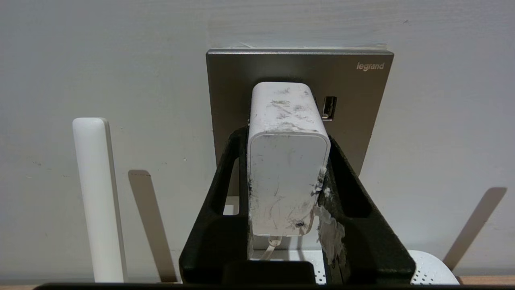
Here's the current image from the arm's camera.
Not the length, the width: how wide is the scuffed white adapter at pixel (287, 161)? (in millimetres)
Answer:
31
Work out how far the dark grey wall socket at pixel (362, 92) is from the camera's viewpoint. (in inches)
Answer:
5.3
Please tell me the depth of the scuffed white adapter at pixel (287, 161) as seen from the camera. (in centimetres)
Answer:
10.1
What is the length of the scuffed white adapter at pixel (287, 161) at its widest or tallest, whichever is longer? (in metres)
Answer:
0.073
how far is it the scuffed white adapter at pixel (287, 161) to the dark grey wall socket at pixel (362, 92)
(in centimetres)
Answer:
6.4
